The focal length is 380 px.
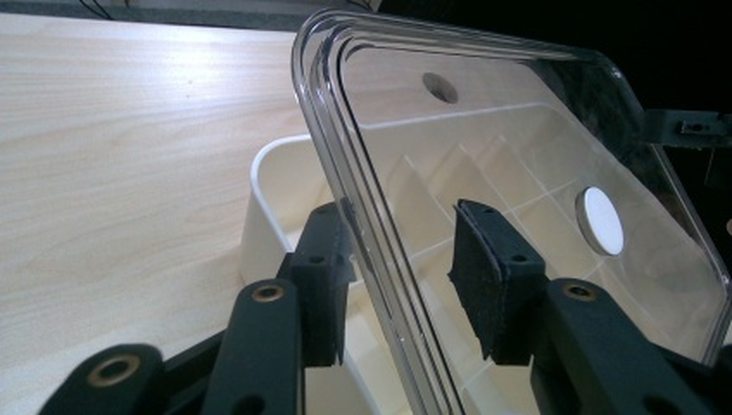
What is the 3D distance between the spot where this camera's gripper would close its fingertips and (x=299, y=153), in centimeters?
8.3

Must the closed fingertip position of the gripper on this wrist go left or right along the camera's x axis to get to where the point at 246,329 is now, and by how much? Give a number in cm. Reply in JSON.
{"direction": "left", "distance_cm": 2.9}

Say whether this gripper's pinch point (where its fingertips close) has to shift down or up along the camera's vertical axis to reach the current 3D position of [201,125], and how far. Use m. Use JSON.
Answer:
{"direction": "up", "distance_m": 0.063}

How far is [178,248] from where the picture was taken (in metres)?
0.199

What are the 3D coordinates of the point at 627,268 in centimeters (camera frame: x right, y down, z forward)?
(17.1, 4.0, 24.4)

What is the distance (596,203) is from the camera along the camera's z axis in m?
0.256

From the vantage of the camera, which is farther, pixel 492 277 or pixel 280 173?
pixel 280 173

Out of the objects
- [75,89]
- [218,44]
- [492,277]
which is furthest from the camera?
[218,44]

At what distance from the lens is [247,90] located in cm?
28.9

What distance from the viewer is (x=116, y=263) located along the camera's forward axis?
18.2 cm

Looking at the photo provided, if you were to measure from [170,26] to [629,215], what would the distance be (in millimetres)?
374

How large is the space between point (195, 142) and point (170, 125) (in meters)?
0.020

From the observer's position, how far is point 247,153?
0.255 metres

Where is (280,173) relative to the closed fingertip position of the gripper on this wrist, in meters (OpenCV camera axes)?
(-0.051, -0.024, 0.069)

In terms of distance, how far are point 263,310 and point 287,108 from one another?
25.6 centimetres

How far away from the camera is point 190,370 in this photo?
0.061 metres

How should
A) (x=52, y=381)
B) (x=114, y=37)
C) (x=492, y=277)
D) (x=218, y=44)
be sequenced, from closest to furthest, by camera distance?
(x=492, y=277) < (x=52, y=381) < (x=114, y=37) < (x=218, y=44)

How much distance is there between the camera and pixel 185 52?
11.13 inches

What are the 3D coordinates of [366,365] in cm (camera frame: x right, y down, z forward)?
(0.0, 8.6, 20.4)

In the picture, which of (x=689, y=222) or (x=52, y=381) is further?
(x=689, y=222)

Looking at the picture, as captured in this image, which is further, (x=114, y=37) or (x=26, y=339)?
(x=114, y=37)

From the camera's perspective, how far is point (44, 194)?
186 mm

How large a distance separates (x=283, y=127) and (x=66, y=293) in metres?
0.170

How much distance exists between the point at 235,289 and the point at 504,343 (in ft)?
0.519

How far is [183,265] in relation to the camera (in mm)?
195

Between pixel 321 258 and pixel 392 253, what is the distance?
0.019m

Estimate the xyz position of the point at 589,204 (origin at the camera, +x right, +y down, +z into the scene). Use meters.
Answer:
(0.150, -0.002, 0.250)
